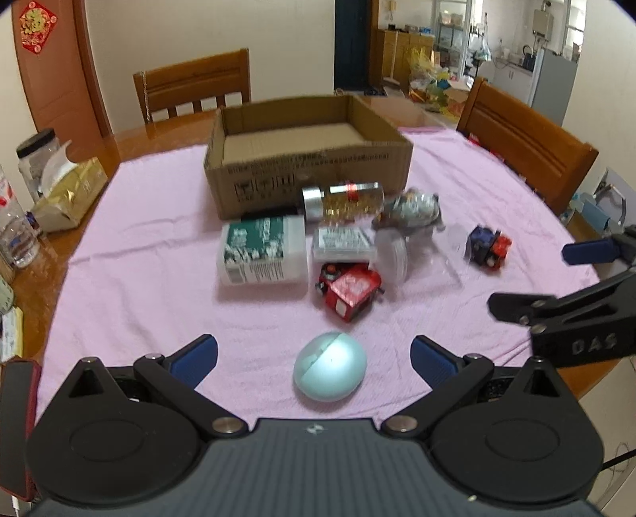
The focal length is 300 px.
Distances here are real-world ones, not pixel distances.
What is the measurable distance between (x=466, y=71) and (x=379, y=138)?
4320 millimetres

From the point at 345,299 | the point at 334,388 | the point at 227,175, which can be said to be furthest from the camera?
the point at 227,175

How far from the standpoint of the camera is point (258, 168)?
1.003 feet

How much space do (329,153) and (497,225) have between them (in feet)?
0.804

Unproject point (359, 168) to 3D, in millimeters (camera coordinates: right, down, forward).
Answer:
(53, -118, 338)

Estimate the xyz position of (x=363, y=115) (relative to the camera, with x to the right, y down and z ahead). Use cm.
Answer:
(8.3, -25.9, 45.3)

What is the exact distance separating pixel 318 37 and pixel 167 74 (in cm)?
147.6

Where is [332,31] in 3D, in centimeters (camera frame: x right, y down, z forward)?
(12.9, -169.8, 162.8)

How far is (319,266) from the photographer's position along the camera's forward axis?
299mm

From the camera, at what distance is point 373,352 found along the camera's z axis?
237 mm

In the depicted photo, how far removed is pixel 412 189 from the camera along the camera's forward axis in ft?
0.956

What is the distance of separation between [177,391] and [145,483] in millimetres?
35

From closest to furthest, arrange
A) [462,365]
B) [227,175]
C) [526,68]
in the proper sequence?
[462,365]
[227,175]
[526,68]

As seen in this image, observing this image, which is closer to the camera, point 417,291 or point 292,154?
point 417,291

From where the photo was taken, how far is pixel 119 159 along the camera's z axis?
49.6 cm

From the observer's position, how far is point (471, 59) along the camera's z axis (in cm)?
304.4

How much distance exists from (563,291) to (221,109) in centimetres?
59.0

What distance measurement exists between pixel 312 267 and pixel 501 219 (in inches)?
10.91

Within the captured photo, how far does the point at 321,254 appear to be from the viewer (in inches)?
9.89

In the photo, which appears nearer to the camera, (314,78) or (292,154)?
(292,154)

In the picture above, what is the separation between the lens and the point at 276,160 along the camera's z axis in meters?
0.305

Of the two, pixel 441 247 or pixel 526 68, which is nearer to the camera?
pixel 441 247

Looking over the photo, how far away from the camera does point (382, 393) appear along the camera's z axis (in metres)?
0.213
